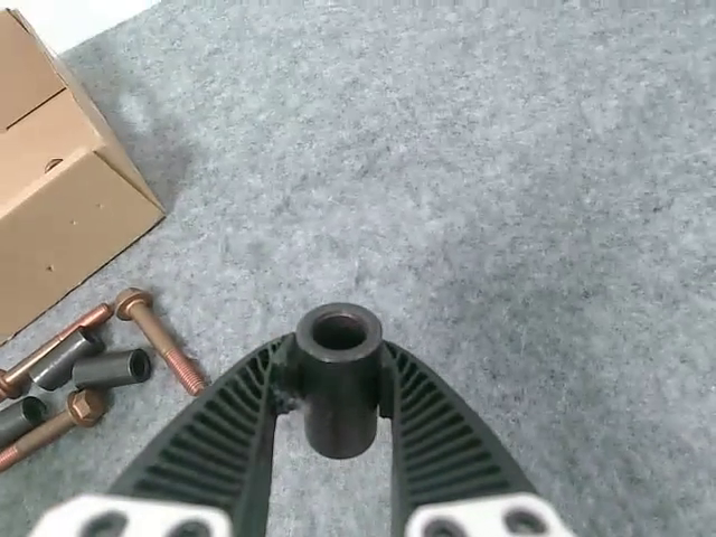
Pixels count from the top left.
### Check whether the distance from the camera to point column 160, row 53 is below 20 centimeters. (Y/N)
N

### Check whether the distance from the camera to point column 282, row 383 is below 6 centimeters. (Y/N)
N

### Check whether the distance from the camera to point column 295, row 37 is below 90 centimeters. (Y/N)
Y

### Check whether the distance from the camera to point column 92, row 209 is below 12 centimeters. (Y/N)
N

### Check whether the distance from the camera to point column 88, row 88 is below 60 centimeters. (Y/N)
Y

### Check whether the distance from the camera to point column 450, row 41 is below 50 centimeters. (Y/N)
Y

